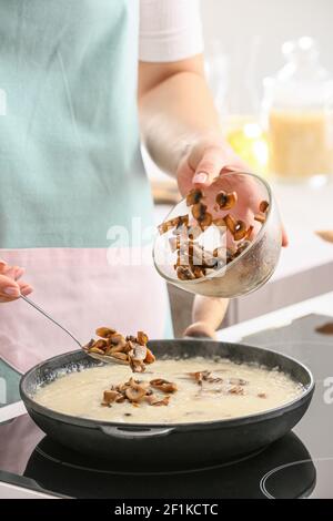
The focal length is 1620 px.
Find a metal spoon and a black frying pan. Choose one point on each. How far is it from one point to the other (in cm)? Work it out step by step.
Metal spoon: at (73, 337), depth ≈ 171.9 cm
Black frying pan: at (173, 435), depth ≈ 143.8 cm
Offset in the image plane ≈ 12.8 cm
Depth offset = 171.9 - 143.8 = 28.1 cm
Straight-line distance = √(offset in the image plane² + depth offset²) = √(12.8² + 28.1²) = 30.9 cm
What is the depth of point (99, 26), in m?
2.00
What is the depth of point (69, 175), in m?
1.98
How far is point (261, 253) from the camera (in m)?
1.66
